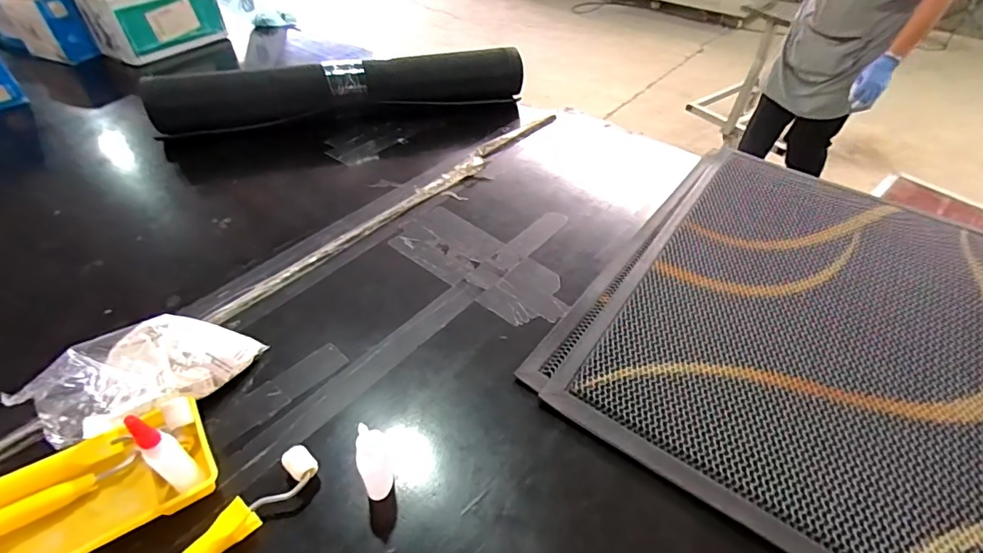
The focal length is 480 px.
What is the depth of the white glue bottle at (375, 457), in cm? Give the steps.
Endpoints: (363, 422), (380, 501)
Actual span ≈ 7.8 cm
Apparent span = √((380 - 363)² + (501 - 422)²) = 81 px
Distance from the camera = focal length · actual span / apparent span = 480 · 7.8 / 81 = 46.2 cm
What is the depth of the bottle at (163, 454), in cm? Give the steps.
Endpoints: (129, 415), (192, 488)
Actual span ≈ 9.1 cm
Apparent span = √((192 - 129)² + (488 - 415)²) = 96 px
Distance from the camera = focal length · actual span / apparent span = 480 · 9.1 / 96 = 45.5 cm
